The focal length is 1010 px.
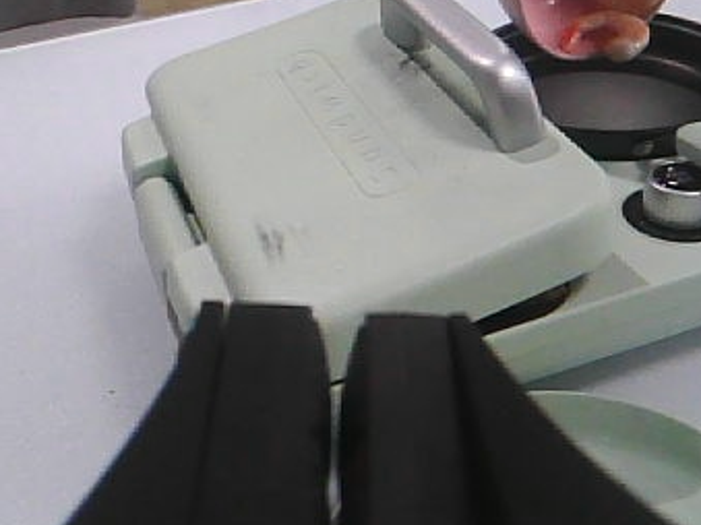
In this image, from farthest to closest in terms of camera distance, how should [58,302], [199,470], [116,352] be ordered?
[58,302] > [116,352] > [199,470]

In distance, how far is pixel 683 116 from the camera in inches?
22.10

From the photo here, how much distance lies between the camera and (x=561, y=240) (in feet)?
1.35

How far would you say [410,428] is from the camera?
0.311ft

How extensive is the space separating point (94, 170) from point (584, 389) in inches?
14.46

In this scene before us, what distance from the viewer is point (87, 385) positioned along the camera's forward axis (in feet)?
1.67

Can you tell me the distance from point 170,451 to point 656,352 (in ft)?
1.45

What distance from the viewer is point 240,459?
0.09 metres

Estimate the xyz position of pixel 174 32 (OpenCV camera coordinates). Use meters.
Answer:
(-0.154, -0.200, 0.868)

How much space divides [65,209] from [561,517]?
1.980 ft

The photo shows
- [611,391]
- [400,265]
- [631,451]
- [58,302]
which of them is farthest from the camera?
[58,302]

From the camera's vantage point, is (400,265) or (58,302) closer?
(400,265)

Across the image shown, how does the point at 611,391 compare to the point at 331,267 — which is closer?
the point at 331,267

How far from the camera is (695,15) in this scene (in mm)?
814

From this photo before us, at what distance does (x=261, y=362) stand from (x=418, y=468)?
0.80 inches

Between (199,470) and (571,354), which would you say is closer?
(199,470)

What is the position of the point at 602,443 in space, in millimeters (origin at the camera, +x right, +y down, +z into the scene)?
(106, 75, 442)

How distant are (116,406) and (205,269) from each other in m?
0.10

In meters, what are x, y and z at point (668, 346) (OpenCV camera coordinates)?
(0.153, 0.040, 0.499)

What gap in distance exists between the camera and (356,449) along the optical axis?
0.312 ft

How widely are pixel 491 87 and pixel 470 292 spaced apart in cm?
9.1

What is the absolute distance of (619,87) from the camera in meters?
0.61

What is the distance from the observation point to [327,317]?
0.40 meters
